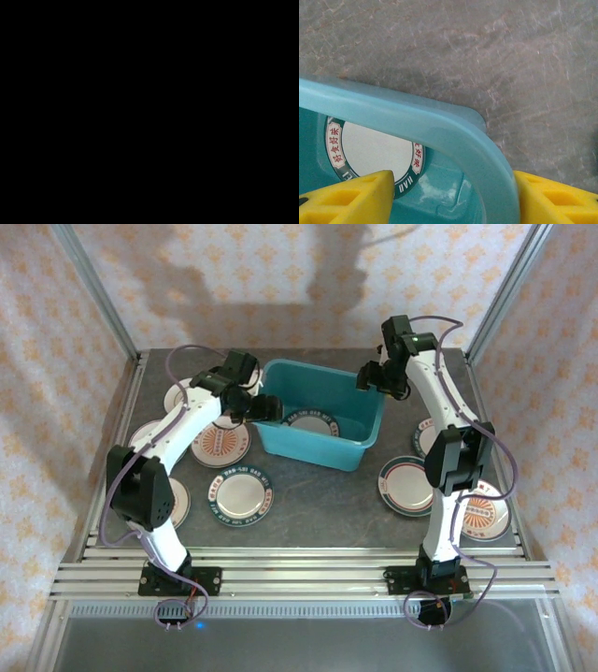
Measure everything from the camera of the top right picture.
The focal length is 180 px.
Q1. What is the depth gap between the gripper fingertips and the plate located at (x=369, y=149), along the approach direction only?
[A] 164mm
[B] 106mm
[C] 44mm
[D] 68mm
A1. A

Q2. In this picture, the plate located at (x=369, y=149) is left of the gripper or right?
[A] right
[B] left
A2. B

